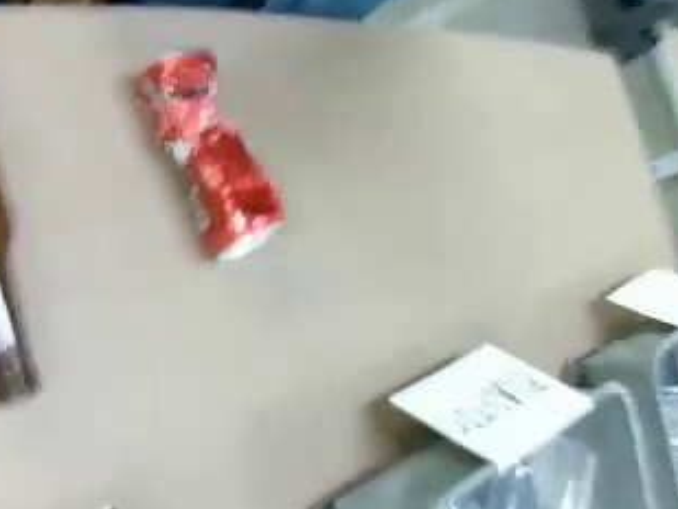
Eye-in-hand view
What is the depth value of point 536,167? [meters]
Point 536,167 sits about 0.800 meters away.
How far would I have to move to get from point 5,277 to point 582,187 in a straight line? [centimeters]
65.8 centimeters
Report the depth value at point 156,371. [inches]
I'd say 17.9 inches.
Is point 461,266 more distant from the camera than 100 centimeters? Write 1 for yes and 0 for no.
0
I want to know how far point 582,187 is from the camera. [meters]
Around 0.857 meters.
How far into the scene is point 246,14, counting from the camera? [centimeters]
Depth: 58.9 centimeters.
